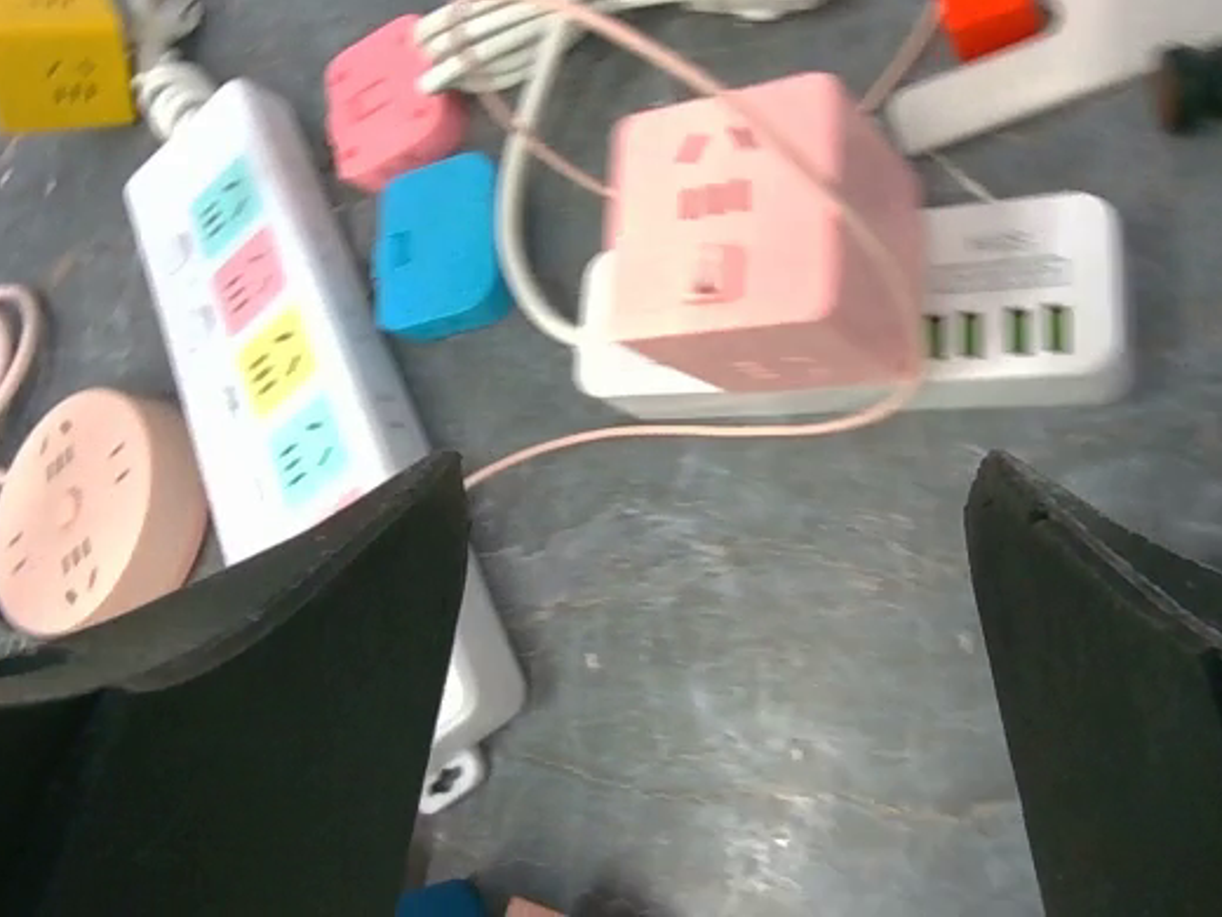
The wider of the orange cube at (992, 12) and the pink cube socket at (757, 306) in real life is the pink cube socket.
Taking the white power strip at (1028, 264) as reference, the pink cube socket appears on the left side in the photo.
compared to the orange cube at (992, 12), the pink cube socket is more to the left in this shot.
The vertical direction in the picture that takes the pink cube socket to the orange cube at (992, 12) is up.
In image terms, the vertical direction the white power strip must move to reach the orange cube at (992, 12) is up.
